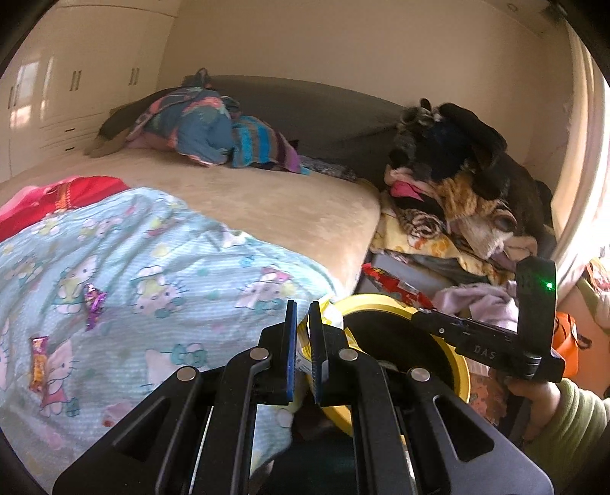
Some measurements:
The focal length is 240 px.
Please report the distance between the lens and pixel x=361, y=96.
around 53.2 in
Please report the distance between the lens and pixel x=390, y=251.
around 39.9 in
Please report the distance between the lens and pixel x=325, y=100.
around 54.0 in
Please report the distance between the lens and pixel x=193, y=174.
around 33.4 in
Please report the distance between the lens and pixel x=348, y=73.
around 53.7 in
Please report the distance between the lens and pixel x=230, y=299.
around 13.0 in
